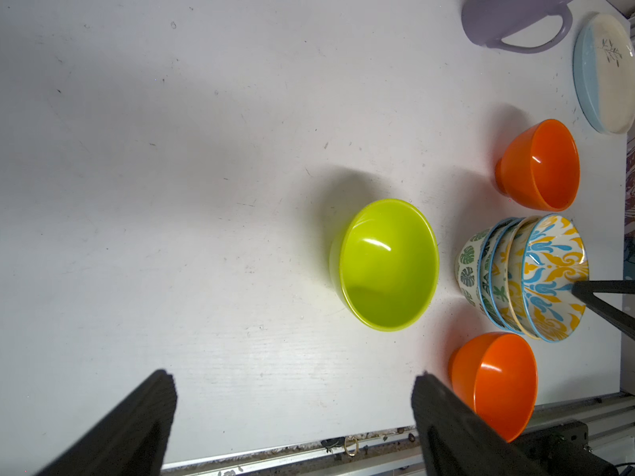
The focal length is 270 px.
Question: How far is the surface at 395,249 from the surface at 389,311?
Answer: 0.060 m

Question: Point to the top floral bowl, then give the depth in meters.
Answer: 551,280, 0.327 m

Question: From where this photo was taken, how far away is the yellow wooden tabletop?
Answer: Not in view

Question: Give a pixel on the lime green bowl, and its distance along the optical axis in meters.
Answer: 387,263, 0.292 m

